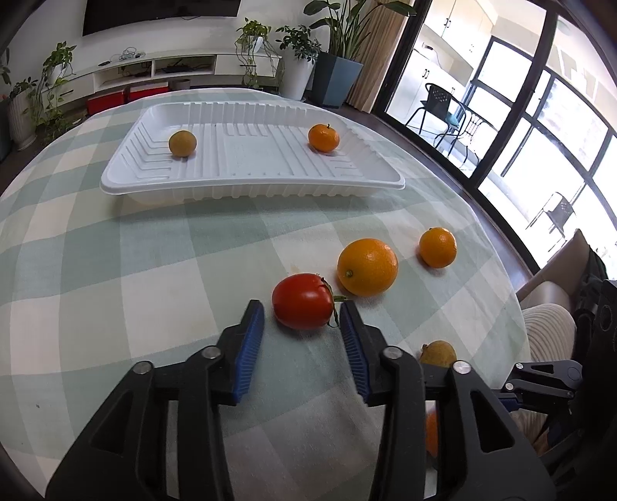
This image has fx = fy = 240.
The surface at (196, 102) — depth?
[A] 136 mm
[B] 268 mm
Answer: B
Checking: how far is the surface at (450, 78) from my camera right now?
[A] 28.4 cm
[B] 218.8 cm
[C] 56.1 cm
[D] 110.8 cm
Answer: B
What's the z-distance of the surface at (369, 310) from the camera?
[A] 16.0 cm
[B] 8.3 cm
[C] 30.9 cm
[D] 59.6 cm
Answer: A
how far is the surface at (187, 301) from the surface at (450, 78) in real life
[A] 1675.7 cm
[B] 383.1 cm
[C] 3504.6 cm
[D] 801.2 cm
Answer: B
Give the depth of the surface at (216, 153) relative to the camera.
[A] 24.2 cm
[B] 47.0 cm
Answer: A
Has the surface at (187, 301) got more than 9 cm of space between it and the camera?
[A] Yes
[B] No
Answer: A
